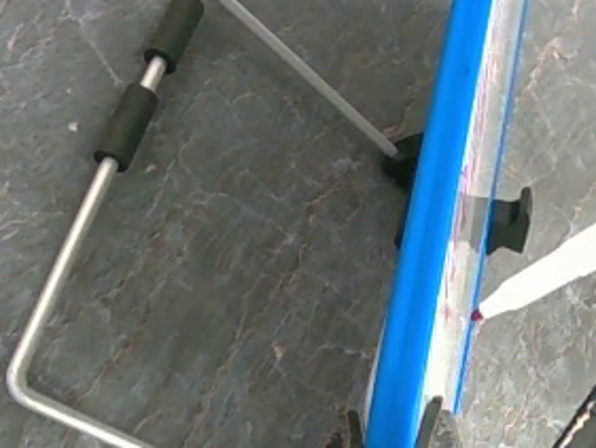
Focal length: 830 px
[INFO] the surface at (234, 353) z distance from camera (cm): 27
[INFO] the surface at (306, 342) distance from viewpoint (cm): 29
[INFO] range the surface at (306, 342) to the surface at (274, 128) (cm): 8
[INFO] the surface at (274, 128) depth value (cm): 31
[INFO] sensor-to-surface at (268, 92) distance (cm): 31
